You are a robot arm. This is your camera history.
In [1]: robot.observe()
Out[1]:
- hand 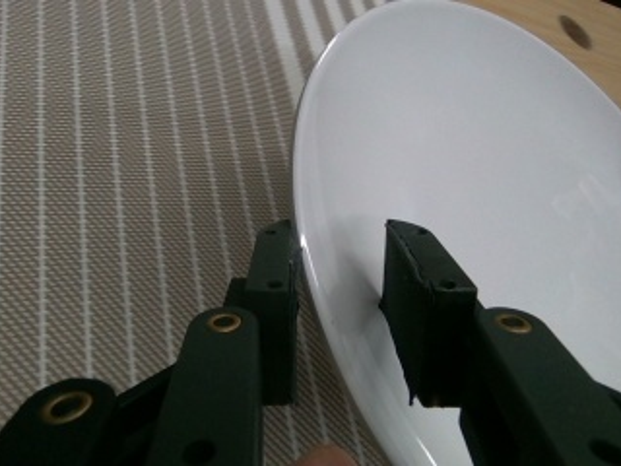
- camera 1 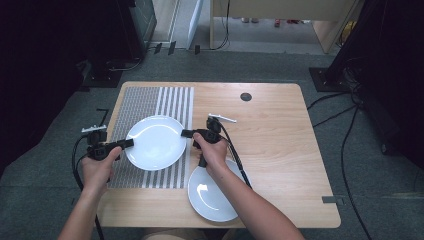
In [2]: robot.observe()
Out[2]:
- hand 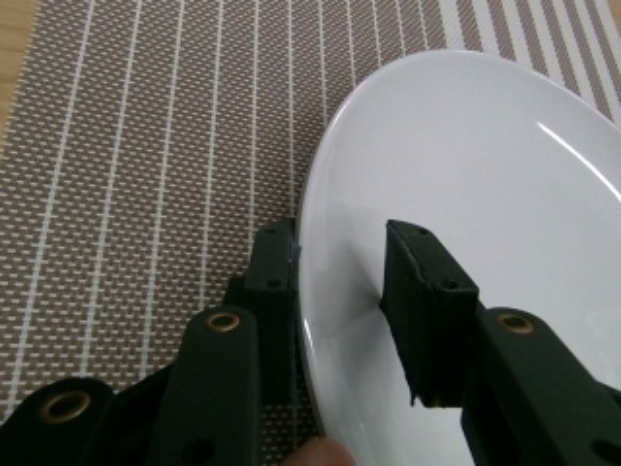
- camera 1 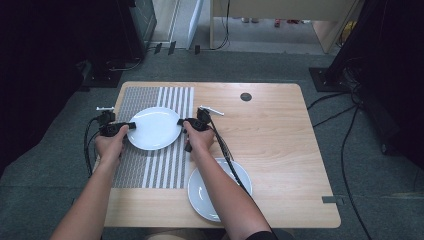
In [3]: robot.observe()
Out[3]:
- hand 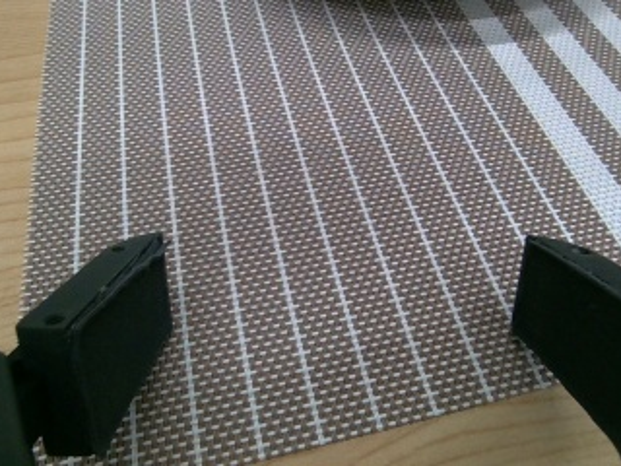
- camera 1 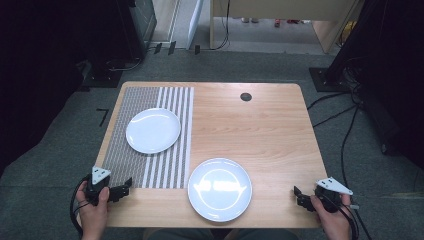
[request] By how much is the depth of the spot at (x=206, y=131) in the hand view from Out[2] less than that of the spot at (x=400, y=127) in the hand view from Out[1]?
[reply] 2.5 centimetres.
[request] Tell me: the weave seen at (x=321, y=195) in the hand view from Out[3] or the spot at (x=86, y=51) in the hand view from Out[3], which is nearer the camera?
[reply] The weave seen at (x=321, y=195) in the hand view from Out[3].
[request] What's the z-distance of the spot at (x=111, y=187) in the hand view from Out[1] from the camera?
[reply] 16.3 centimetres.
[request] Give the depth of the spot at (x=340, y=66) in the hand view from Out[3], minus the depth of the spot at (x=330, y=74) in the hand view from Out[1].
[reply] 2.5 centimetres.
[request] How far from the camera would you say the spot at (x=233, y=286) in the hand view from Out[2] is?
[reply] 8.2 centimetres.
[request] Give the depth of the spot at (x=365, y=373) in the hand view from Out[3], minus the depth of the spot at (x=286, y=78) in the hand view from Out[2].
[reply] -4.8 centimetres.
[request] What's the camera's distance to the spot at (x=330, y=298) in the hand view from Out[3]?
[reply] 10.4 centimetres.
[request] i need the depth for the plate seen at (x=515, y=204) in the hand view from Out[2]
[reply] 16.4 centimetres.
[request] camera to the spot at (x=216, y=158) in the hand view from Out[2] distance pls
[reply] 12.4 centimetres.
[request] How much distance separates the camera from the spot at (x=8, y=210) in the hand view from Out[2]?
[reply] 9.7 centimetres.
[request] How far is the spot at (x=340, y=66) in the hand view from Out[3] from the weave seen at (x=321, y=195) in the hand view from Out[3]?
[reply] 5.3 centimetres.
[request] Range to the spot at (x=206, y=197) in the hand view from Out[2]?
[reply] 11.8 centimetres.
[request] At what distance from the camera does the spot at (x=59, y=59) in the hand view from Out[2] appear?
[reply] 11.4 centimetres.
